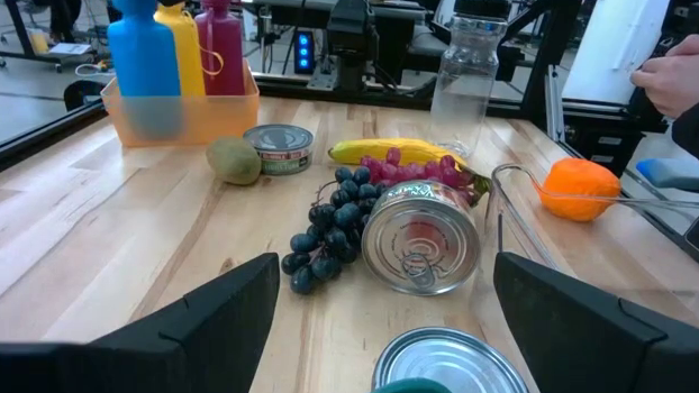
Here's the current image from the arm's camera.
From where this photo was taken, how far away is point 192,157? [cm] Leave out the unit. 45.6
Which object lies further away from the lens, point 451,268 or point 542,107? point 542,107
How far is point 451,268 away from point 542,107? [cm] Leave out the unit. 59.7
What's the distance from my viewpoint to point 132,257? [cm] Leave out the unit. 29.4
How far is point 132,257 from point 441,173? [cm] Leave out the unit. 28.7
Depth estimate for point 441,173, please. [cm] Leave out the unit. 36.6
